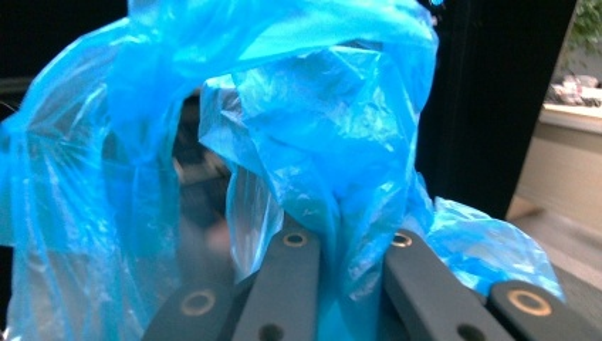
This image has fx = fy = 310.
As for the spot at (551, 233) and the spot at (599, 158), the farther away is the spot at (551, 233).
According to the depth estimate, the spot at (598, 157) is 1.3 metres from the camera.
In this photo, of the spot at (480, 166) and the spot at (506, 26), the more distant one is the spot at (480, 166).
